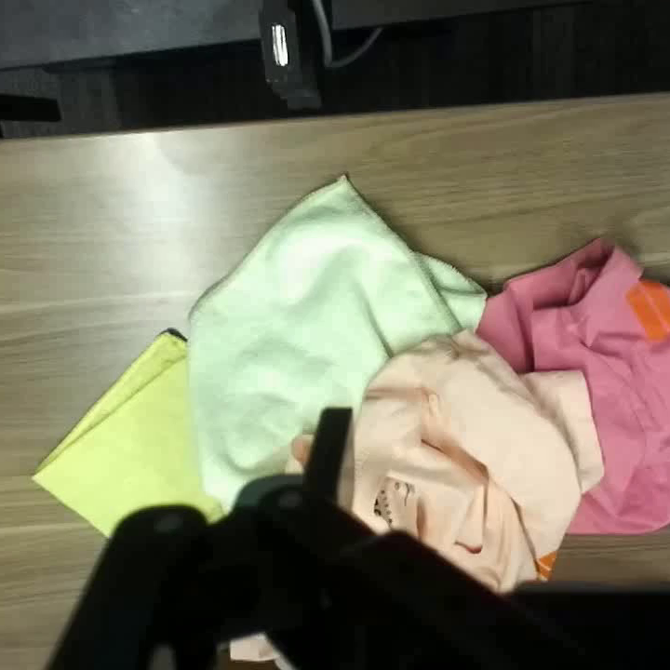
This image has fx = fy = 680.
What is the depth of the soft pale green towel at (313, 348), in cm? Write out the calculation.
Physical span ≈ 12.7 cm
Edge pixels: (245, 257), (356, 406)
Span in the image = √((356 - 245)² + (406 - 257)²) = 186 px
Depth = focal length · physical span / span in the image = 680 · 12.7 / 186 = 46.4 cm
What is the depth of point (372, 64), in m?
1.179
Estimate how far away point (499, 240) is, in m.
0.475
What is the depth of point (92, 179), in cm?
44.6
